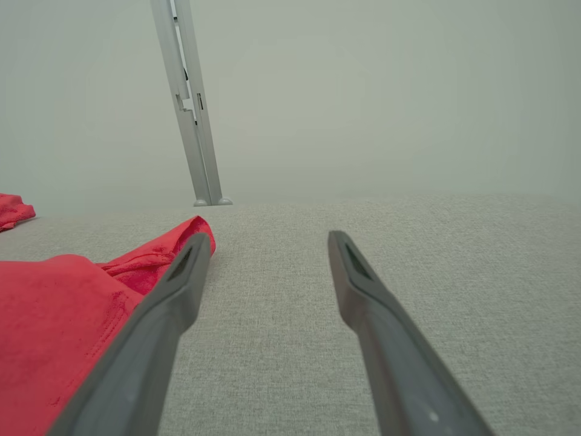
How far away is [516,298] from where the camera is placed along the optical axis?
0.262 m

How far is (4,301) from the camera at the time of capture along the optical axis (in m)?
0.203

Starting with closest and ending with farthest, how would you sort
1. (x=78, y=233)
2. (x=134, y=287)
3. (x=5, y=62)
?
(x=134, y=287) < (x=78, y=233) < (x=5, y=62)

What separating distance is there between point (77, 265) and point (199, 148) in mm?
525

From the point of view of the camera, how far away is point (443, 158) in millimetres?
729

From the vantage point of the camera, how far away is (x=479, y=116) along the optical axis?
686mm

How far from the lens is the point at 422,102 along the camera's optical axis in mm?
670

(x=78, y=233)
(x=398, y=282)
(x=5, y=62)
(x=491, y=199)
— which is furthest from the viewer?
(x=5, y=62)

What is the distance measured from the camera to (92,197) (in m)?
0.776

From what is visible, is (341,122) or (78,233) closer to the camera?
(78,233)

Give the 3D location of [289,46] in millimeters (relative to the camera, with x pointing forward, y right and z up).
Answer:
(613, -2, 352)

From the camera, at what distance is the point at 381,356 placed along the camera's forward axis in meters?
0.067

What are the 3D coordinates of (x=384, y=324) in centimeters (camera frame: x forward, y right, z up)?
(7.3, 2.2, -2.5)

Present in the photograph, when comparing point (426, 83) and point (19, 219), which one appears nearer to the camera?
point (19, 219)

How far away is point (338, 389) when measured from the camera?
20.0cm

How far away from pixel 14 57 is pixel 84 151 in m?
0.252

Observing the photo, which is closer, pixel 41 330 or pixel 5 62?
pixel 41 330

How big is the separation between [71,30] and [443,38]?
0.777 m

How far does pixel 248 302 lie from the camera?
26.4 centimetres

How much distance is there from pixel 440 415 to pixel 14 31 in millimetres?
940

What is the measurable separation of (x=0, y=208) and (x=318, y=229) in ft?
1.659

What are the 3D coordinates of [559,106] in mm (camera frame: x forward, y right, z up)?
(678, 574, 238)

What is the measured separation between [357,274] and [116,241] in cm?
36.6
